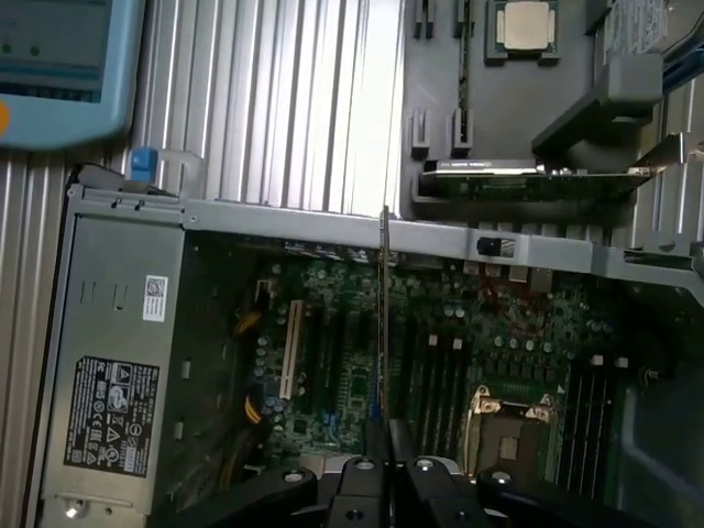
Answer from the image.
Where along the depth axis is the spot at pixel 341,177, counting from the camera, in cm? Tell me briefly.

Depth: 40.4 cm.

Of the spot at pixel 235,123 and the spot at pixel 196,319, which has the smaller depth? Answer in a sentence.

That would be the spot at pixel 196,319.

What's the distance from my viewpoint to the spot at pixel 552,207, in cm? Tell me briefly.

38.8 cm or so.

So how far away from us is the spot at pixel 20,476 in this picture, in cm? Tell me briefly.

Estimated at 40.4 cm.

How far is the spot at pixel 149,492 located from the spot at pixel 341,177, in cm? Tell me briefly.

Roughly 28.6 cm.

